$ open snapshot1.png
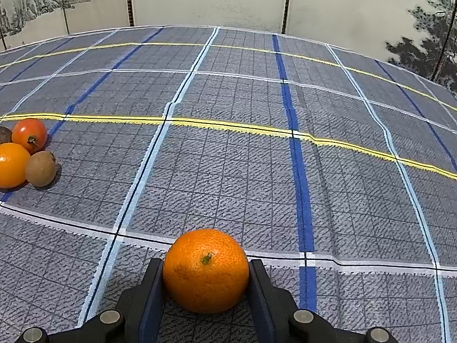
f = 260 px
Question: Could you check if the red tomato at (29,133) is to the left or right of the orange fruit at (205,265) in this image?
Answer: left

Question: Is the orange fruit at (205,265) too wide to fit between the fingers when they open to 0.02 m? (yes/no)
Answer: yes

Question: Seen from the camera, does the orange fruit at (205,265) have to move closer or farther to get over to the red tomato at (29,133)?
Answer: farther

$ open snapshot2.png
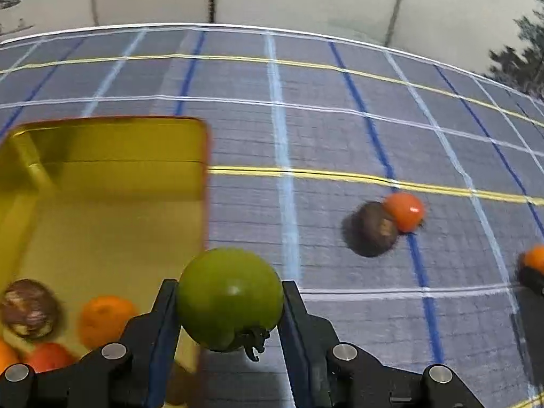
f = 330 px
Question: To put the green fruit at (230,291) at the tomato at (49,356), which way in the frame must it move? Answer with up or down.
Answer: down

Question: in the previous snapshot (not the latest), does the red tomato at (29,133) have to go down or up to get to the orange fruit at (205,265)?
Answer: down

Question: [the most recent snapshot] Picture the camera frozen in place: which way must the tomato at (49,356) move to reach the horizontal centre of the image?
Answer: right

